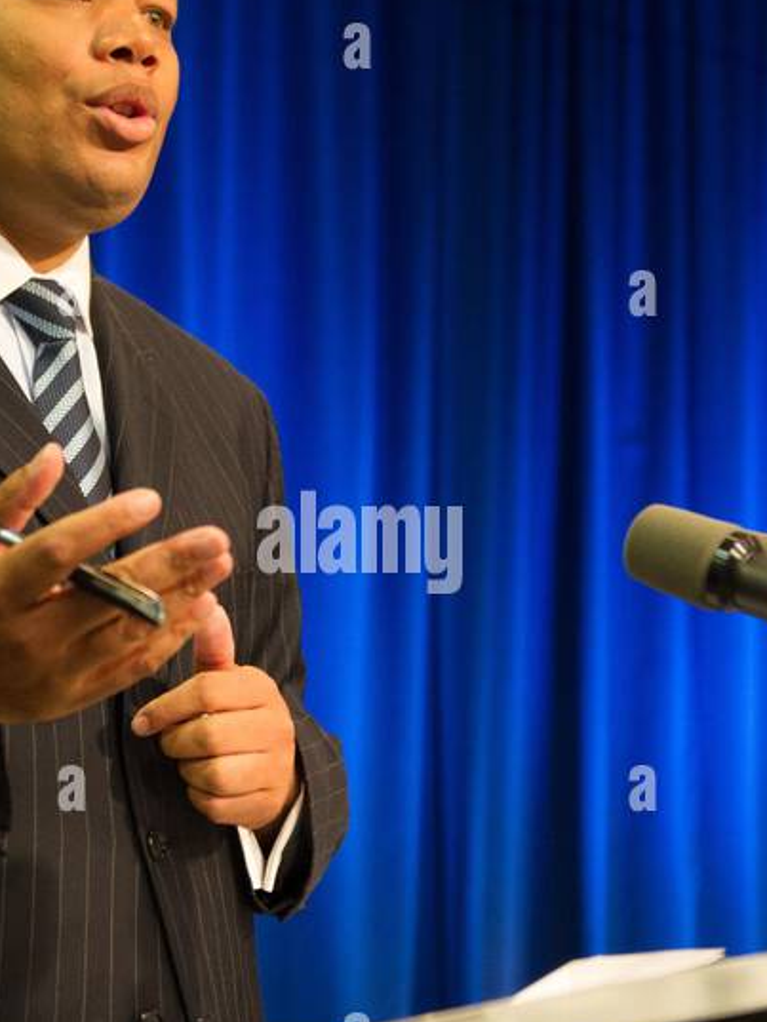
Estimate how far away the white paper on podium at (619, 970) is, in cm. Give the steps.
Edges: (521, 989), (723, 949)
Actual span ~ 10.0 cm
Apparent span = sqrt((723 - 521)**2 + (989 - 949)**2) = 206 px
Focal length ~ 2310 px
Depth = focal length * actual span / apparent span = 2310 * 10.0 / 206 = 112.1 cm
